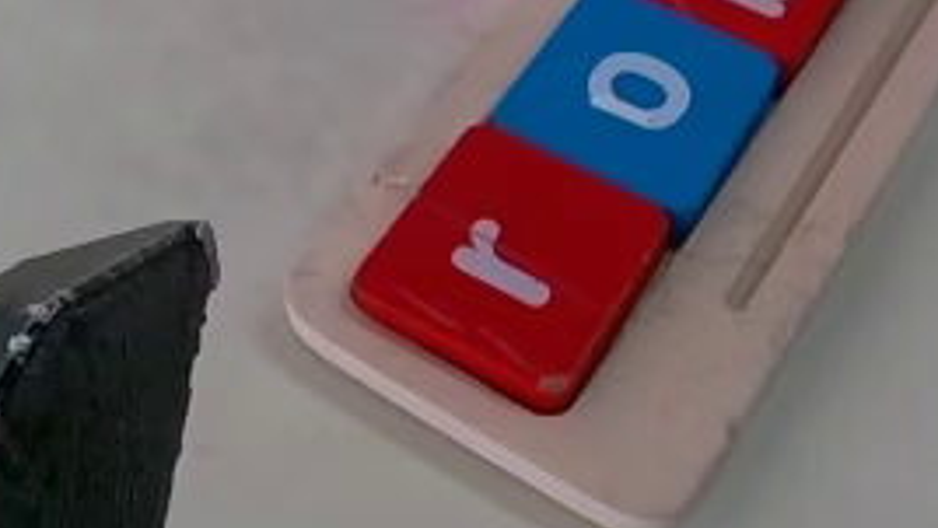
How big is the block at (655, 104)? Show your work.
Actual size ≈ 3.2 cm
Edges: (552, 39), (738, 157)
Size in the image = √((738 − 552)² + (157 − 39)²) = 220 px
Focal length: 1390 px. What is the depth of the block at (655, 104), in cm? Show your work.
Distance from the camera = focal length × actual size / size in the image = 1390 × 3.2 / 220 = 20.2 cm
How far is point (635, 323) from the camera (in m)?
0.178
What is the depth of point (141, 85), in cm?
19.8
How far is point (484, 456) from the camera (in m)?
0.170
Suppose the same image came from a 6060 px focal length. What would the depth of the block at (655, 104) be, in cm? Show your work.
Distance from the camera = focal length × actual size / size in the image = 6060 × 3.2 / 220 = 88.1 cm
